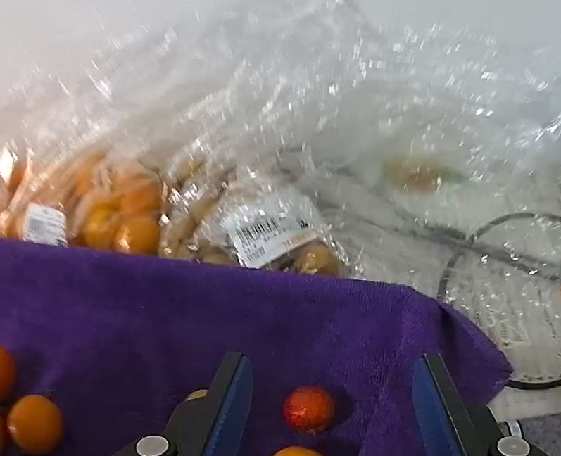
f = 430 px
Camera-to-spot at (291, 445) range? No need to be exact. Reply in plain English.
Maybe 19cm.
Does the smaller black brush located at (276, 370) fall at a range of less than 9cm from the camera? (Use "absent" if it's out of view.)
absent
From the viewpoint of this shot, is the small red fruit located at (308, 409) under 8cm away? (Use "absent" if it's out of view.)
no
